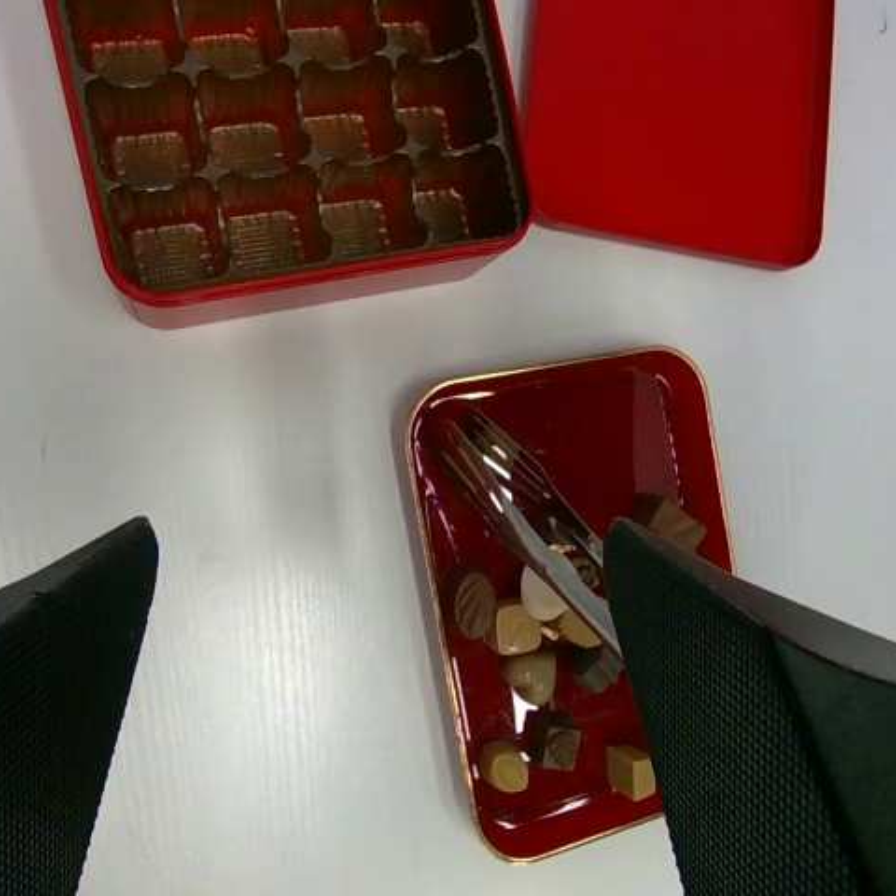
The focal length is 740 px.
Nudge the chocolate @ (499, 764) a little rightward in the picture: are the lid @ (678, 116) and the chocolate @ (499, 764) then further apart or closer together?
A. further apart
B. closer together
B. closer together
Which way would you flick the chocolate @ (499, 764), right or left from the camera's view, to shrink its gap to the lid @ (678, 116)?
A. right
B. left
A. right
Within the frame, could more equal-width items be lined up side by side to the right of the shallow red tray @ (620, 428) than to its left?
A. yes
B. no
B. no
